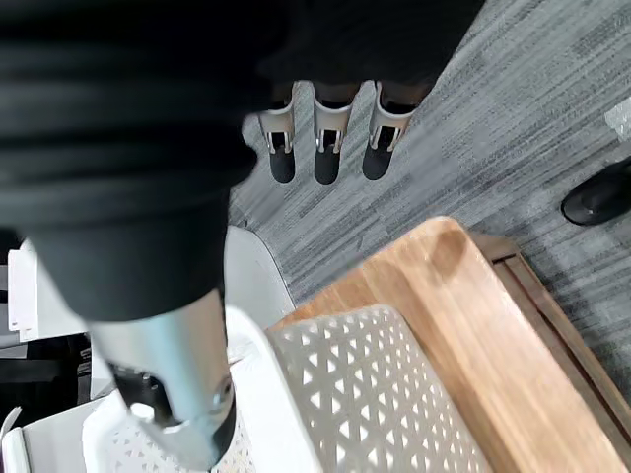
The nearer to the camera, of the spot at (324, 218) and the spot at (203, 287), is the spot at (203, 287).
Looking at the spot at (577, 290) and the spot at (124, 331), the camera sits closer to the spot at (124, 331).
The z-distance from the camera to the spot at (318, 113) is 14 centimetres.
Seen from the camera, the spot at (190, 345) lies at a depth of 7 centimetres.
